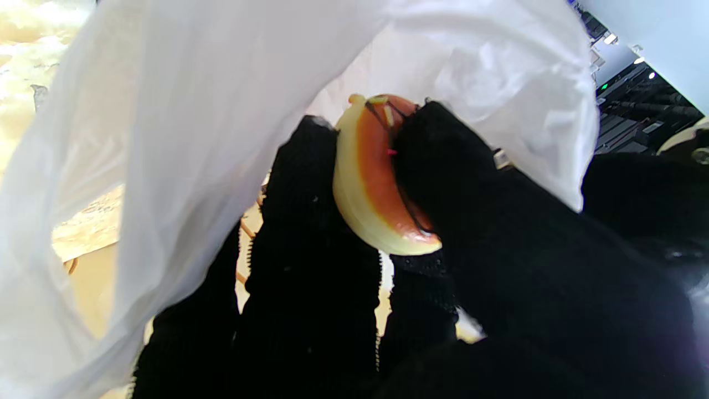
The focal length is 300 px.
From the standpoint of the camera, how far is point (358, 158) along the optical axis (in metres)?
0.09

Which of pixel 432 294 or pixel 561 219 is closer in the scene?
pixel 561 219

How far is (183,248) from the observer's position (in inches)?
3.97

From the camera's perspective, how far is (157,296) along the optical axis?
0.320ft

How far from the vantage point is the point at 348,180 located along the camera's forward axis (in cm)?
9.2

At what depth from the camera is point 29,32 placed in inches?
6.74

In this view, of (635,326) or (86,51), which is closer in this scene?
(635,326)

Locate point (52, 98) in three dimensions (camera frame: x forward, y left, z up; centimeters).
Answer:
(20.8, 20.2, 7.0)

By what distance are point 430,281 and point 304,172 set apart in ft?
0.20

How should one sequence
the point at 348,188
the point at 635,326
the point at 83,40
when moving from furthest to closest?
1. the point at 83,40
2. the point at 348,188
3. the point at 635,326

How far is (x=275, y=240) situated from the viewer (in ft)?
0.31

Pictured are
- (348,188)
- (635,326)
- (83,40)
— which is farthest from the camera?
(83,40)

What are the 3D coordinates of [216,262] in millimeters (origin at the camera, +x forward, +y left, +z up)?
(104, 43, -22)

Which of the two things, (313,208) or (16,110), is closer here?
(313,208)

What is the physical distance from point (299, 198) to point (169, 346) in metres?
0.06

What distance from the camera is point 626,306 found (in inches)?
1.97

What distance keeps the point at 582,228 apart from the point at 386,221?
47 mm

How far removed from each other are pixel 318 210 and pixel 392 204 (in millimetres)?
23

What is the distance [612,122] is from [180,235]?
4.95 metres

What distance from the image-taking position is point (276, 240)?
93 millimetres

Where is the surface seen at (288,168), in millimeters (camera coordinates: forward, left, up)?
(95, 16, 9)

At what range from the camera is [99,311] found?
373mm
